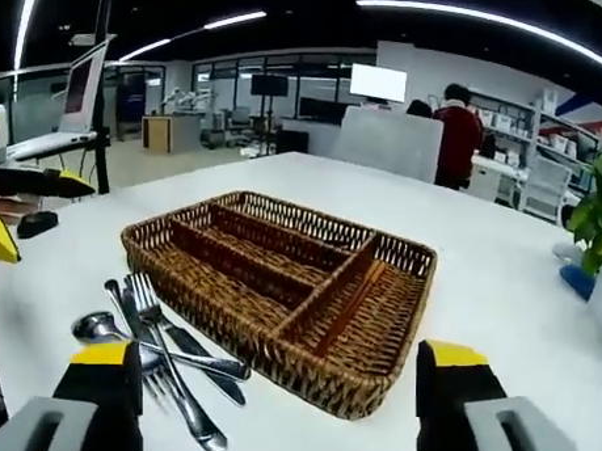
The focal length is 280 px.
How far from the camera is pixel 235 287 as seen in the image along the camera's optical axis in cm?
31.3

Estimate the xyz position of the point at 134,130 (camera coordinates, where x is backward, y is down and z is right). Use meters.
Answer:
(-5.111, -2.154, -3.641)

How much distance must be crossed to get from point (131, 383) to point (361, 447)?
0.173m

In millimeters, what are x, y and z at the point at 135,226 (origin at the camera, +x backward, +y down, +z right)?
(-330, 0, -223)

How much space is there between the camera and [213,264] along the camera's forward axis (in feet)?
1.125

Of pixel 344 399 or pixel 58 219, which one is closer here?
pixel 344 399

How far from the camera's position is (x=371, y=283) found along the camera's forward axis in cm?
34.3

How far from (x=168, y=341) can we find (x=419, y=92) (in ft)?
16.268

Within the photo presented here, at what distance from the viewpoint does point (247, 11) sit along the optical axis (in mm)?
3552

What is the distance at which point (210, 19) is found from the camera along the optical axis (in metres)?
3.705

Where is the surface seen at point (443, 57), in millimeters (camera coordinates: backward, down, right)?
(-3660, -2858, 2531)

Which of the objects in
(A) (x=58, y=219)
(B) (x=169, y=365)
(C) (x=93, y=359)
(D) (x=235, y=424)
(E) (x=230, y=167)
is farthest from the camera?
(E) (x=230, y=167)

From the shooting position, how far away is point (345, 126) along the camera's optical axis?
121.1 centimetres

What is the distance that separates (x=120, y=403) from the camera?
57 millimetres

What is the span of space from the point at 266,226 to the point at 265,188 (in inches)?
12.36

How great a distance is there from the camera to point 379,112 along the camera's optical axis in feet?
3.754

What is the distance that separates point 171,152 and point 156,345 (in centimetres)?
486.1

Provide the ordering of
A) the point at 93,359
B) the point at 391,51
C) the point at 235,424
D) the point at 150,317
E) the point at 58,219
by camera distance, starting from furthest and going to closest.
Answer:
the point at 391,51, the point at 58,219, the point at 150,317, the point at 235,424, the point at 93,359

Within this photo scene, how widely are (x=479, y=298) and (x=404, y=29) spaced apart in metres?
5.095

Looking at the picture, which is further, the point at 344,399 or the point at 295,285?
the point at 295,285

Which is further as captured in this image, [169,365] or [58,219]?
[58,219]

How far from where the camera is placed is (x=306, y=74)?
16.321 ft

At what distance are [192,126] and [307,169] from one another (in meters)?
4.476
